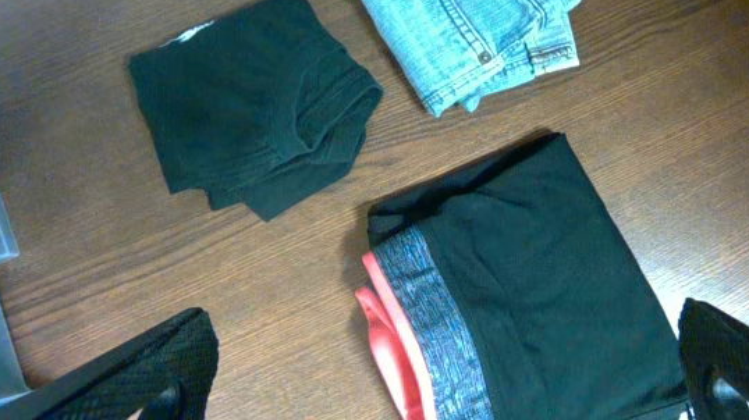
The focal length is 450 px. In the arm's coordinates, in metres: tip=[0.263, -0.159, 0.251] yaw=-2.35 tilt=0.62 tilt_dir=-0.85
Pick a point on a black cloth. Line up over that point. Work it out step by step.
Black cloth: pixel (536, 264)
Spot straight below the gripper: (413, 281)
Offset right in the picture ≈ 0.092 m
Offset up in the picture ≈ 0.011 m
Picture right, in the arm's axes = (cos(yaw), sin(yaw)) = (cos(-2.35), sin(-2.35)) = (-0.703, -0.711)
Picture up, in the arm's axes = (-sin(yaw), cos(yaw)) = (0.711, -0.703)
Move = offset right * picture right + offset up * picture up = 0.092 * (-0.703, -0.711) + 0.011 * (0.711, -0.703) = (-0.057, -0.073) m
Goal = tip + move = (0.263, -0.159) + (-0.057, -0.073) = (0.206, -0.232) m
Distance to move = sqrt((-0.057)^2 + (-0.073)^2) = 0.093 m
Lined up already (within 0.02 m)? 0.093 >= 0.02, so no
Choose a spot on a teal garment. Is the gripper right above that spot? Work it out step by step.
Teal garment: pixel (258, 93)
Spot straight below the gripper: (413, 281)
Offset right in the picture ≈ -0.117 m
Offset up in the picture ≈ 0.136 m
Picture right, in the arm's axes = (cos(yaw), sin(yaw)) = (cos(-2.35), sin(-2.35)) = (-0.703, -0.711)
Picture up, in the arm's axes = (-sin(yaw), cos(yaw)) = (0.711, -0.703)
Move = offset right * picture right + offset up * picture up = -0.117 * (-0.703, -0.711) + 0.136 * (0.711, -0.703) = (0.179, -0.012) m
Goal = tip + move = (0.263, -0.159) + (0.179, -0.012) = (0.442, -0.171) m
Distance to move = sqrt(0.179^2 + (-0.012)^2) = 0.179 m
Lined up (within 0.02 m)? 0.179 >= 0.02, so no
